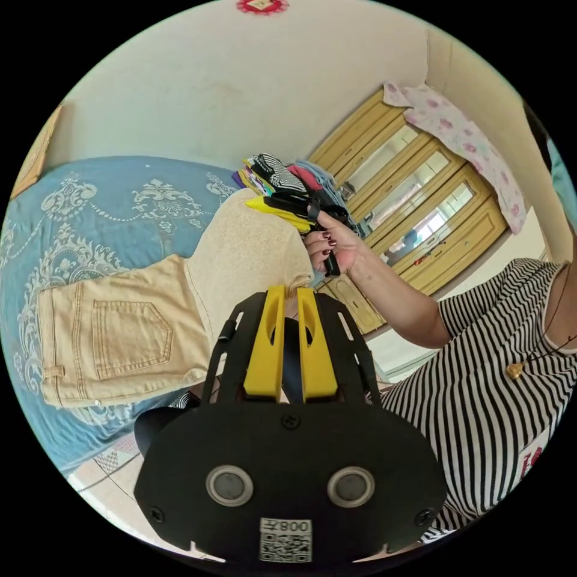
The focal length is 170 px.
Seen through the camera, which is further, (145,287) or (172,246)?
(172,246)

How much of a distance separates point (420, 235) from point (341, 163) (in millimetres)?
1254

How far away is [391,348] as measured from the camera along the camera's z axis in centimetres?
210.8

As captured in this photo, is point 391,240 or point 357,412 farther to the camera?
point 391,240

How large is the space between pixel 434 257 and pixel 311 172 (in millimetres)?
1660

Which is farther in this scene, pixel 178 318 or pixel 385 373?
pixel 385 373

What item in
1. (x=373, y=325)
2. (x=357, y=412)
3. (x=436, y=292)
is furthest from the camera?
(x=373, y=325)

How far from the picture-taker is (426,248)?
154.1cm

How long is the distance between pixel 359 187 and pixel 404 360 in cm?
245.7

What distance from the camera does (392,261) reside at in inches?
72.04

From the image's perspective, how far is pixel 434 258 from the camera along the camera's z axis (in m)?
1.527

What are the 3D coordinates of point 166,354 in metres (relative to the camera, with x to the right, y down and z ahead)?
(-0.281, 0.136, 0.303)

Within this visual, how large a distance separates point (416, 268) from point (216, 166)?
236.9 centimetres

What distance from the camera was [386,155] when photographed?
1.360m

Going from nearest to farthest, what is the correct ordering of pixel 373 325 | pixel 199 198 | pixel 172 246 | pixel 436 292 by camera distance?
pixel 172 246 → pixel 199 198 → pixel 436 292 → pixel 373 325

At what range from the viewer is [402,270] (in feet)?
5.891

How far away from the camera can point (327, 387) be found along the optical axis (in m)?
0.063

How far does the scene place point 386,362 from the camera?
86.66 inches

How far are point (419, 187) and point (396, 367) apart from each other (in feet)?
8.205

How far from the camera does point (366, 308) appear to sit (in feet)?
7.052

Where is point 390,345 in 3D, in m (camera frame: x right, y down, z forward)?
(1.415, 0.727, 2.103)

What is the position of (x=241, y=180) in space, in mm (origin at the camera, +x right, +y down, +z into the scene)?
(-392, -900, 1129)

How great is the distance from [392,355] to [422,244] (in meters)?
1.584
